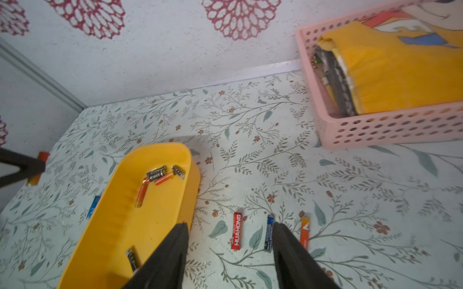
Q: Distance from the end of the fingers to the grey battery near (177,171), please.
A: 26.5 cm.
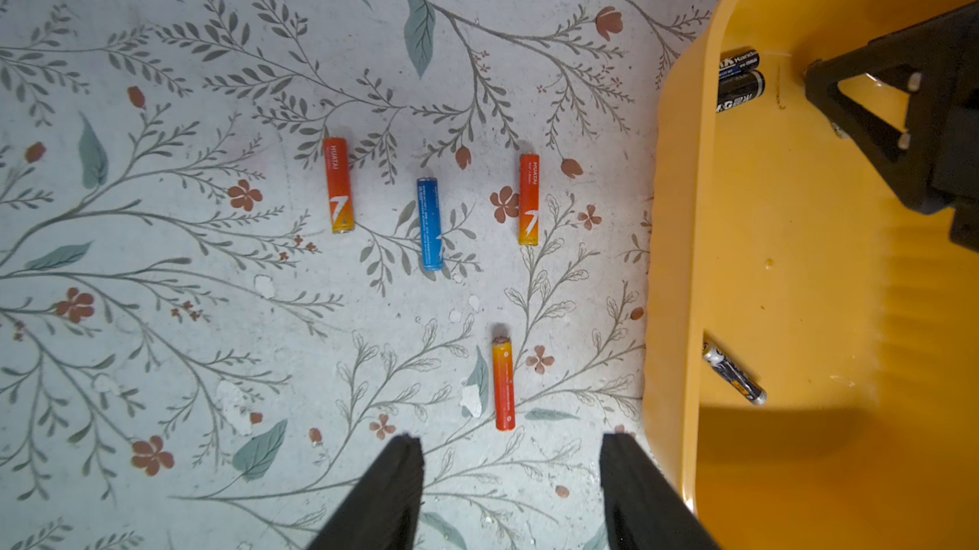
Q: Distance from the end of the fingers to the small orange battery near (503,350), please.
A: 10.2 cm.
